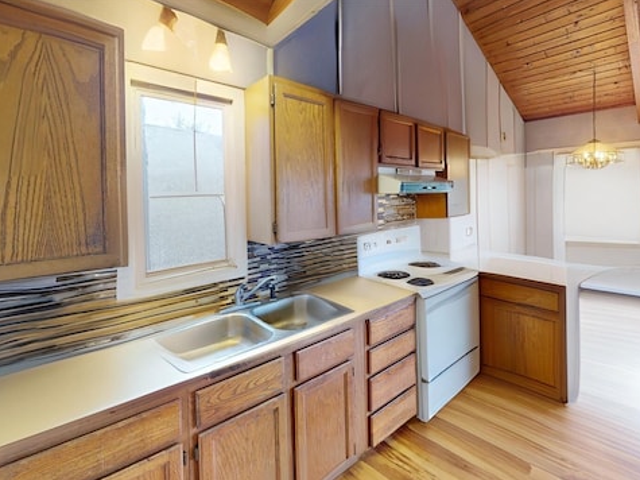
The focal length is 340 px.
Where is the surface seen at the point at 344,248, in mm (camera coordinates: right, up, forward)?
(188, -65, 2528)

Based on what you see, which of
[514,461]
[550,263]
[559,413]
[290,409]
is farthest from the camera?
[550,263]

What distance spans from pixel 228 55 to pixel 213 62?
3.9 inches

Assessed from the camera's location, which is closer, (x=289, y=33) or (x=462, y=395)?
(x=289, y=33)

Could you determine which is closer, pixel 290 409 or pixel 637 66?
pixel 290 409

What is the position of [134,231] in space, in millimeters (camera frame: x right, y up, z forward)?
(-846, 40, 1645)

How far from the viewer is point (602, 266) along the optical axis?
16.1 feet

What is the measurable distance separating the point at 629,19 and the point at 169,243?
14.2ft

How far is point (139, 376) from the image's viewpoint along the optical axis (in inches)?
49.4

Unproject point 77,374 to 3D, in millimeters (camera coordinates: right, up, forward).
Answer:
(-861, -480, 1296)

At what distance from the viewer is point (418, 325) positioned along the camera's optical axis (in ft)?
7.18

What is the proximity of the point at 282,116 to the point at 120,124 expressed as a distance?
30.4 inches

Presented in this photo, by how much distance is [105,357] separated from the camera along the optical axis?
1.43 m

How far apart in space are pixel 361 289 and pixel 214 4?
1.74 m

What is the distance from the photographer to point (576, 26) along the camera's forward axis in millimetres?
3324

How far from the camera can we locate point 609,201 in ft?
15.8

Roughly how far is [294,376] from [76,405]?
2.51ft

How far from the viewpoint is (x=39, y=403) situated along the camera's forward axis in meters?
1.11

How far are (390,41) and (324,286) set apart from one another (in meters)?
1.91

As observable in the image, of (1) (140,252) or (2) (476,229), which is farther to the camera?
(2) (476,229)

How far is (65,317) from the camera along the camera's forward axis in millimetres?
1453

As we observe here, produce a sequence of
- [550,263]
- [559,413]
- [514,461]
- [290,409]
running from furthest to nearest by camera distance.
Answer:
[550,263], [559,413], [514,461], [290,409]

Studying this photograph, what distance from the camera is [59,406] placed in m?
1.09
